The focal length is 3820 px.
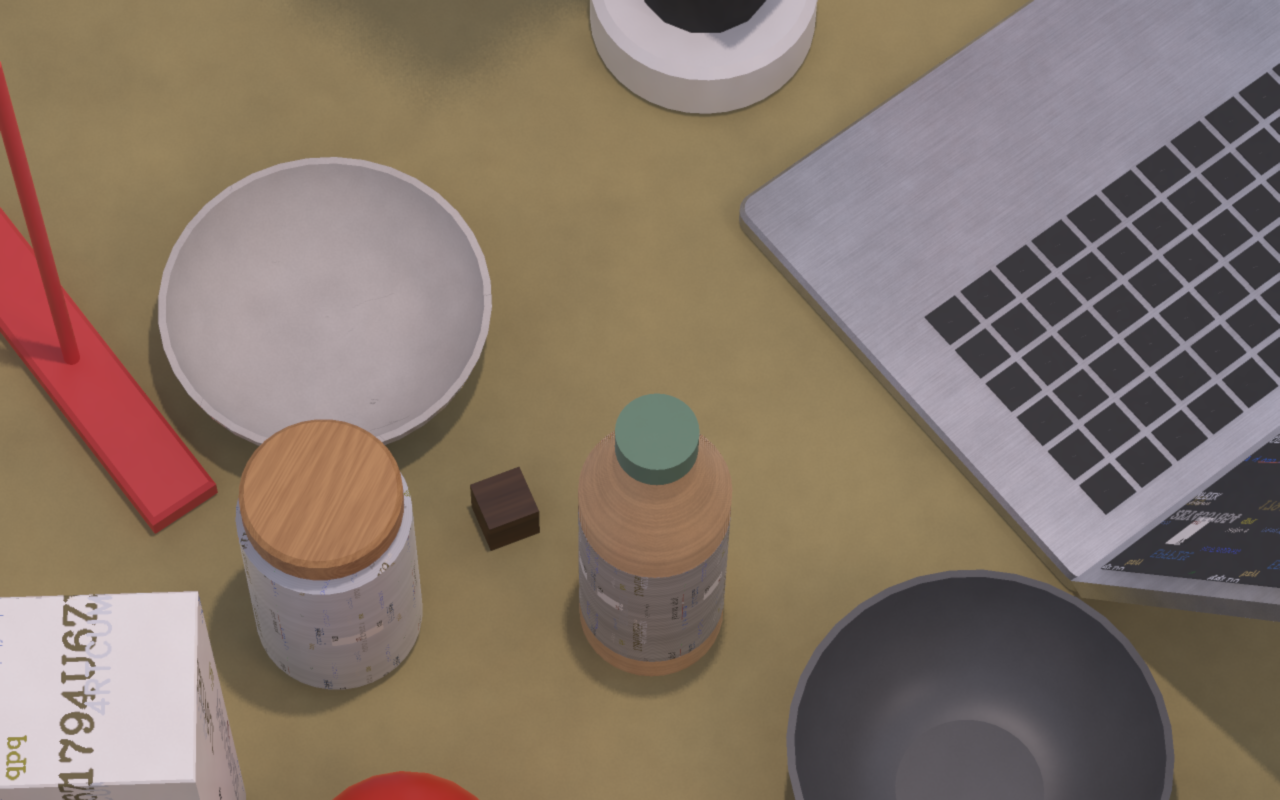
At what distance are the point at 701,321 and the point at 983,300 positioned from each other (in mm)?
115

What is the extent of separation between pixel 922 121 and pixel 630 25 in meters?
0.13

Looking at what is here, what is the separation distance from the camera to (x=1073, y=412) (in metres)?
1.52

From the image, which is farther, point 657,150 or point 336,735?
point 657,150

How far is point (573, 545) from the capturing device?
1.51 meters

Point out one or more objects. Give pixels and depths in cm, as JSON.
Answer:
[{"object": "bowl", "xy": [325, 300], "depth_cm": 155.3}, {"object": "bottle", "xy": [653, 539], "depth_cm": 137.9}]

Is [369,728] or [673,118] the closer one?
[369,728]

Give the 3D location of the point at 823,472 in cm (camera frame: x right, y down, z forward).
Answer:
(7.3, 2.9, 152.6)

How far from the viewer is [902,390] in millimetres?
1530

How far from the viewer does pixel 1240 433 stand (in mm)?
1522

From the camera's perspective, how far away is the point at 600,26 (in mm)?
1584

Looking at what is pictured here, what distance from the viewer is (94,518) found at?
4.966 feet

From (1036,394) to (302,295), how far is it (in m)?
0.30

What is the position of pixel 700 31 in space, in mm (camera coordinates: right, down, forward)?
(25, -152, 1573)

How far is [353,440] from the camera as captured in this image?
1398 mm

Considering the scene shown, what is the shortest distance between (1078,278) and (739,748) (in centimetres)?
24.3

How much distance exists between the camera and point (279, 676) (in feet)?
4.87
